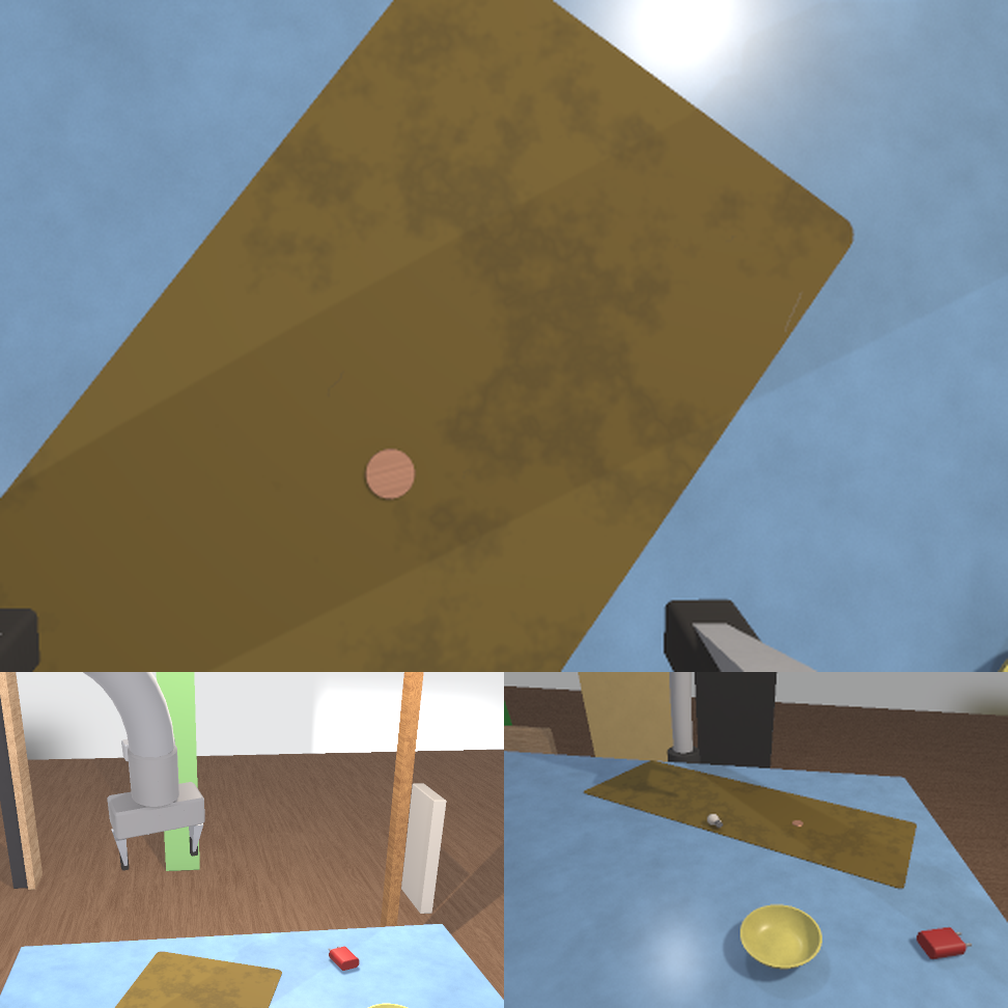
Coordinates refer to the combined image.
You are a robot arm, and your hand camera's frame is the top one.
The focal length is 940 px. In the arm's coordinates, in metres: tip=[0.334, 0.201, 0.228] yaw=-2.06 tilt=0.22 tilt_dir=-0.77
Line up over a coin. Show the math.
Coin: pixel (389, 474)
Where the gripper would land: (361, 454)
Offset right in the picture ~ 0.012 m
Offset up in the picture ~ -0.008 m
Picture right, in the arm's axes = (cos(yaw), sin(yaw)) = (cos(-2.06), sin(-2.06)) = (-0.470, -0.883)
Picture up, in the arm's axes = (-sin(yaw), cos(yaw)) = (0.883, -0.470)
Move = offset right * picture right + offset up * picture up = 0.012 * (-0.470, -0.883) + (-0.008) * (0.883, -0.470) = (-0.013, -0.007) m
New position = tip + move = (0.334, 0.201) + (-0.013, -0.007) = (0.321, 0.194) m
Distance to move = sqrt((-0.013)**2 + (-0.007)**2) = 0.015 m
Lined up to begin with (within 0.02 m)? 0.015 < 0.02, so yes
